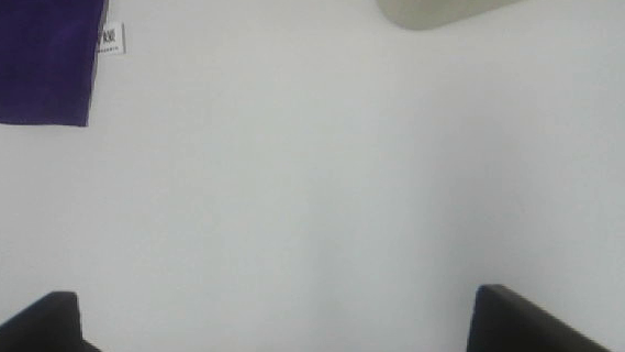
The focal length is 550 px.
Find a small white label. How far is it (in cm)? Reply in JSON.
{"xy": [111, 39], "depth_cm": 40.0}
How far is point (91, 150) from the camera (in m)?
0.382
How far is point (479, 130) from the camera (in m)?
0.396
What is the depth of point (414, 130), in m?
0.394
